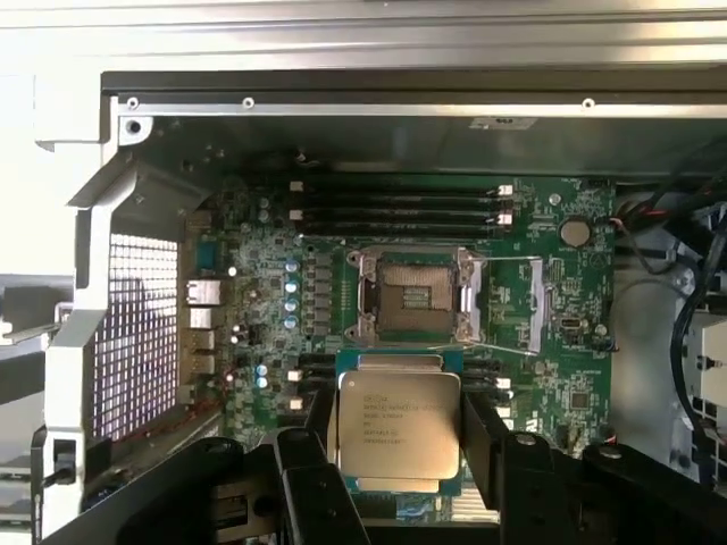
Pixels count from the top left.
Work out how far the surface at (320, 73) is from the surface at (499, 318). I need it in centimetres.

They're about 21.9 centimetres apart.

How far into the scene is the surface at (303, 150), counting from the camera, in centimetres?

Somewhere near 28.3 centimetres.

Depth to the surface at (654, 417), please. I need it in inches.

Around 12.7 inches.

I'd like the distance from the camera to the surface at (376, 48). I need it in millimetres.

181 millimetres from the camera.

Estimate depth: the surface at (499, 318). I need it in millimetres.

Approximately 328 millimetres.

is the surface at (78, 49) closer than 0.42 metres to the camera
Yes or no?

yes

